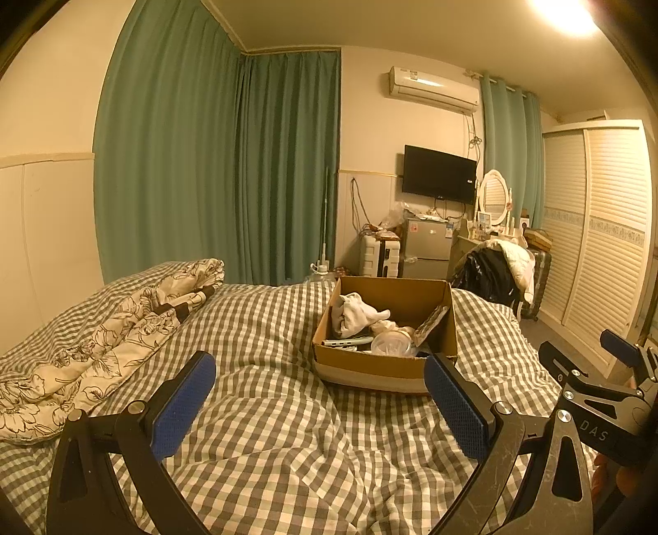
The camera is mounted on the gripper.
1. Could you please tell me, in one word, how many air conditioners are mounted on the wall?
One
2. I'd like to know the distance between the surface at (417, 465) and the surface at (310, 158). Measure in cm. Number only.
228.7
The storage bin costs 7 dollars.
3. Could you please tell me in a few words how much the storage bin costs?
7 dollars
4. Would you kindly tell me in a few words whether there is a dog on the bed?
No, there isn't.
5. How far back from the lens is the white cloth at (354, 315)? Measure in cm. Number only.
42.3
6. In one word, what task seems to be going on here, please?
Tidying
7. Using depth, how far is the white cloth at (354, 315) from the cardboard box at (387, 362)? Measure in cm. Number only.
11.0
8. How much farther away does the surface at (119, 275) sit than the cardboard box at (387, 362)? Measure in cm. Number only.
51.9
